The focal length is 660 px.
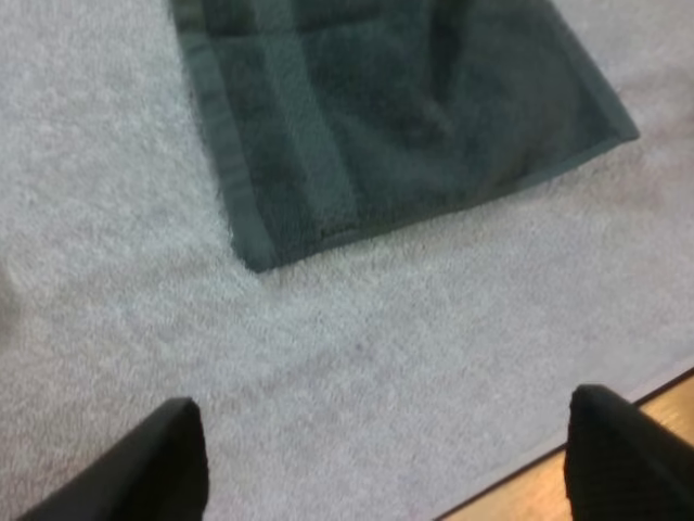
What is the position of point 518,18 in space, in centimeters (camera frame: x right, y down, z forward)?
(10.8, -17.4, 45.5)

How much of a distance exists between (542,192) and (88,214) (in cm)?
27.4

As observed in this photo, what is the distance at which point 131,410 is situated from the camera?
31.9 cm

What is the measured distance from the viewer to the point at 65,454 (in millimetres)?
306

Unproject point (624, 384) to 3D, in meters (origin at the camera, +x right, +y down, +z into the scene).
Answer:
(0.166, 0.071, 0.421)

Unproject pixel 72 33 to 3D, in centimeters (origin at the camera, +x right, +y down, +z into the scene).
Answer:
(-15.2, -12.6, 34.9)

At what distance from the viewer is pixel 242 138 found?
36.8 centimetres

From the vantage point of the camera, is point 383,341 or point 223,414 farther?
point 383,341

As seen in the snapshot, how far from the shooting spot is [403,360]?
1.224ft

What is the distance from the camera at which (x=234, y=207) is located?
0.36 m

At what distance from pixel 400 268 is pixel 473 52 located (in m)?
0.16

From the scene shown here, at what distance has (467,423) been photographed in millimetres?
378

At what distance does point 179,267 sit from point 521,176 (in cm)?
22.1

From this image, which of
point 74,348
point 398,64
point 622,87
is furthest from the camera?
point 622,87

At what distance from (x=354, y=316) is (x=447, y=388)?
0.224 ft

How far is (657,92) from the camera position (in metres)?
0.49

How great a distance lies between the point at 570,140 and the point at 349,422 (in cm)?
24.2

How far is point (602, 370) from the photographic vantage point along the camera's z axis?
16.42 inches

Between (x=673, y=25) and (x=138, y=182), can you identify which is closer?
(x=138, y=182)

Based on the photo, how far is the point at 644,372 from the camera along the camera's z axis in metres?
0.43

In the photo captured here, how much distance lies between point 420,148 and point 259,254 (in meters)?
0.12

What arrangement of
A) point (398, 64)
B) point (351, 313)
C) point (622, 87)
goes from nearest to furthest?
1. point (351, 313)
2. point (398, 64)
3. point (622, 87)

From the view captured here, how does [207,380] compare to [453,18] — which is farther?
[453,18]
